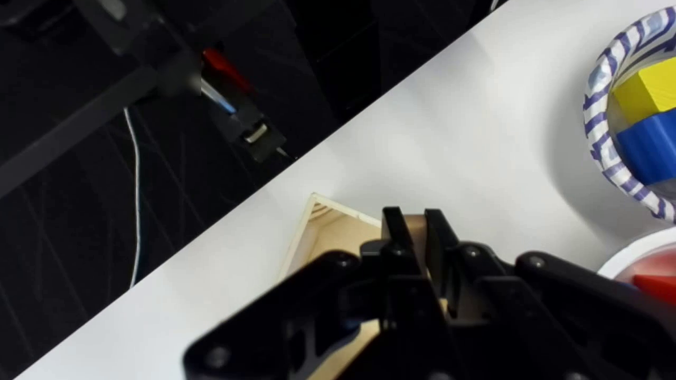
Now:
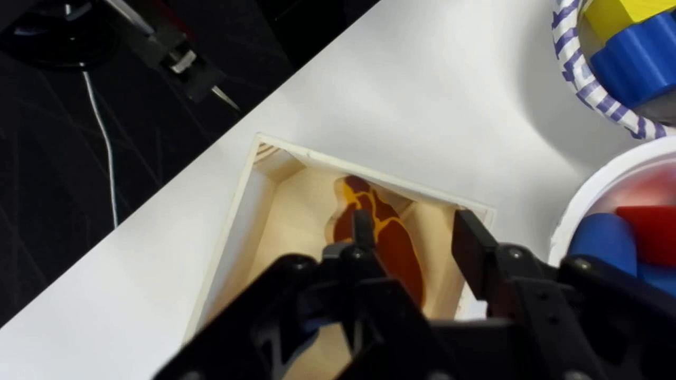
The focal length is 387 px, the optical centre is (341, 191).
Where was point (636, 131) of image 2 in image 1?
[656, 211]
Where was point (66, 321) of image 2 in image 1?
[118, 342]
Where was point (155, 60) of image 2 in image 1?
[235, 134]
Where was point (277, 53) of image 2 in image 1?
[301, 70]
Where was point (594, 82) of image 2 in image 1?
[620, 164]
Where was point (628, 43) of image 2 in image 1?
[653, 129]
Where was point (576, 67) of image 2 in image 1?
[604, 149]
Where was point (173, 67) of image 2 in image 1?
[247, 139]
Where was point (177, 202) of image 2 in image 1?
[225, 240]
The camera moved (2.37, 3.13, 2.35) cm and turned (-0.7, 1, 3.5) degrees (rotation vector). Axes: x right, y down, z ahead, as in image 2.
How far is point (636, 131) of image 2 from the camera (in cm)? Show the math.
In image 1: (656, 211)
Lens distortion: small
With the camera's turn undone = (656, 211) rotated by (0.7, -1, -3.5) degrees = (645, 187)
Parallax in y = 187 − 131 = 56 px
Pixels from centre = 187 − 191 = -4 px
Depth = (focal length × move down − pixels from centre × move ahead) ÷ parallax = (387 × 3.13 − (-4) × 2.35) ÷ 56 = (1211.31 − (-9.4)) ÷ 56 = 1220.71 ÷ 56 = 21.8 cm
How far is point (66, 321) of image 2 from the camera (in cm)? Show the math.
In image 1: (118, 342)
Lens distortion: small
With the camera's turn undone = (118, 342) rotated by (0.7, -1, -3.5) degrees = (120, 352)
Parallax in x = 120 − 66 = 54 px
Pixels from centre = 120 − 341 = -221 px
Depth = (focal length × move right − pixels from centre × move ahead) ÷ parallax = (387 × 2.37 − (-221) × 2.35) ÷ 54 = (917.19 − (-519.35)) ÷ 54 = 1436.54 ÷ 54 = 26.6 cm
